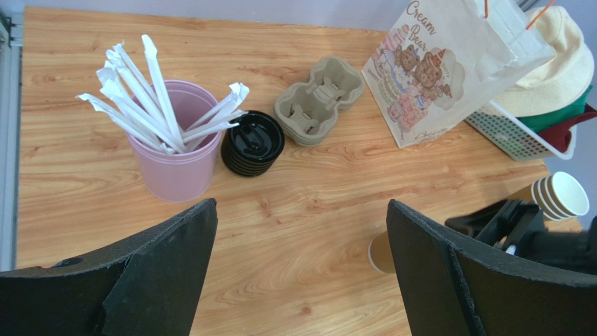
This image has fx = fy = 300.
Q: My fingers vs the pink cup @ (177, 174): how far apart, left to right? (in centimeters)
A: 15 cm left
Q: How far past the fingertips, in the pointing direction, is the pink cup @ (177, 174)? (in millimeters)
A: 153 mm
